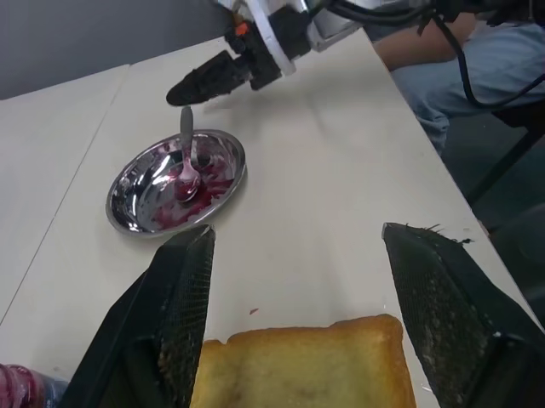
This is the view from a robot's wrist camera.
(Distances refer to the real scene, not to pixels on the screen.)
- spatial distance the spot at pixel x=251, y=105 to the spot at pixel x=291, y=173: 13.3cm
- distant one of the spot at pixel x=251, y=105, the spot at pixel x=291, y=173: the spot at pixel x=251, y=105
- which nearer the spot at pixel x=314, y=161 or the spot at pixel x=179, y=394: the spot at pixel x=179, y=394
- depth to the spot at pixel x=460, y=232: 22.7cm
